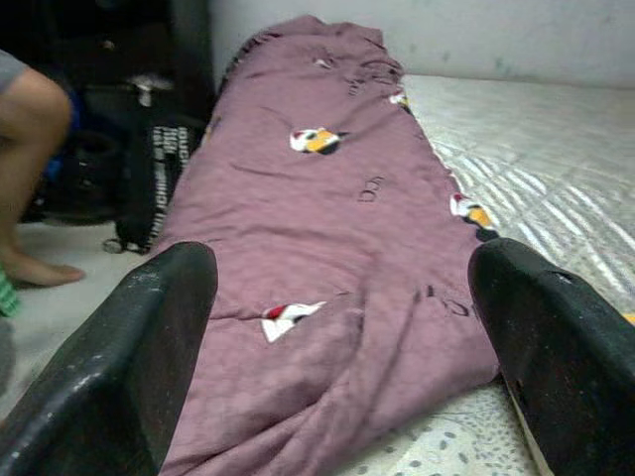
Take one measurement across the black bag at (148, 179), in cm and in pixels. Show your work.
Actual size ≈ 40.6 cm
Opposite edges: (117, 252), (177, 116)
Size in pixels = √((177 − 117)² + (252 − 116)²) = 149 px
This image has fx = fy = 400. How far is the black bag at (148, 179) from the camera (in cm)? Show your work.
Distance = focal length × actual size ÷ size in pixels = 400 × 40.6 ÷ 149 = 109.0 cm
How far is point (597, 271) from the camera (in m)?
0.514
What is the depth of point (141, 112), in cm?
107.1
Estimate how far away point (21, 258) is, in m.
0.892
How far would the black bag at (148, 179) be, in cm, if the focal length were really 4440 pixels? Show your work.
Distance = focal length × actual size ÷ size in pixels = 4440 × 40.6 ÷ 149 = 1209.8 cm
